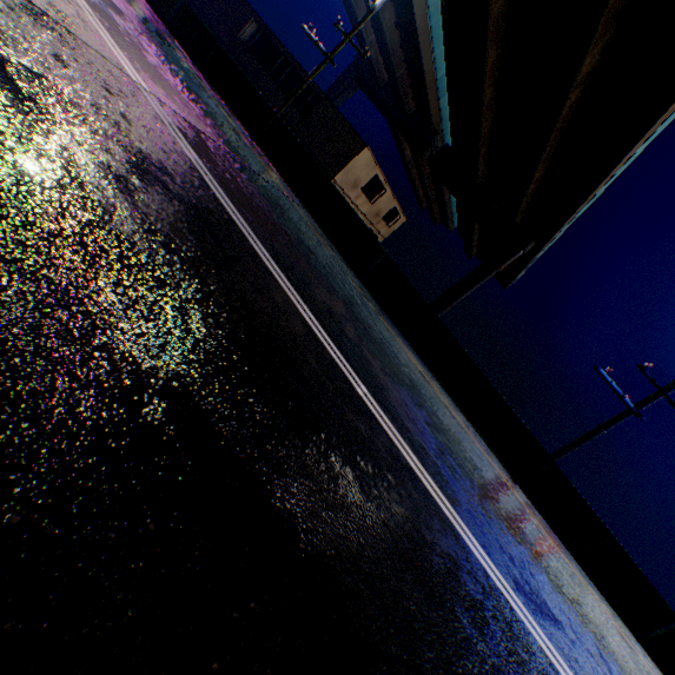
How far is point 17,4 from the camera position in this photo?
4.78 m

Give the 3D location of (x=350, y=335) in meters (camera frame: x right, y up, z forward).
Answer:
(0.26, 0.04, 7.31)

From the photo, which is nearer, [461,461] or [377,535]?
[377,535]

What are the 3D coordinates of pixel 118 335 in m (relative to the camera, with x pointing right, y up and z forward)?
(-1.42, 0.01, 2.49)

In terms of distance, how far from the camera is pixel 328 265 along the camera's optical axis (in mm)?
10264

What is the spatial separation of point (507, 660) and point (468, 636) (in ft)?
2.52

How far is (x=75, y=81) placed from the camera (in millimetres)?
4663

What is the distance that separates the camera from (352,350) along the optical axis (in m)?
6.73

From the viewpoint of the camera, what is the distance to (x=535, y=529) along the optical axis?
9481 millimetres

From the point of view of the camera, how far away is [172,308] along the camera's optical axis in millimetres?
3177

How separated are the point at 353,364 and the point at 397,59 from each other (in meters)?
43.2

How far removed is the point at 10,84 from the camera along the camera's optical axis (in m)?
3.44

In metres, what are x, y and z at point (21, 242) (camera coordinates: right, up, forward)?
(-1.93, 0.58, 2.37)

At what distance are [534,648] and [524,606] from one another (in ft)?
2.43

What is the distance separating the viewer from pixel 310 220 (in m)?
13.2

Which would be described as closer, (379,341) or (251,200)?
(251,200)

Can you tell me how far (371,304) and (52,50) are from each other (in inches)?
352

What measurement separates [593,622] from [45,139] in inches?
475

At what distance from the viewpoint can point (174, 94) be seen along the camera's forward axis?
8.77 meters

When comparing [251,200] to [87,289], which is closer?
[87,289]

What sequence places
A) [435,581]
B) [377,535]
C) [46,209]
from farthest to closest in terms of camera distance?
1. [435,581]
2. [377,535]
3. [46,209]

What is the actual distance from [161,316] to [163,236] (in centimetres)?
129

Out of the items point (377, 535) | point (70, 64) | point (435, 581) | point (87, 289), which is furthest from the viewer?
point (70, 64)
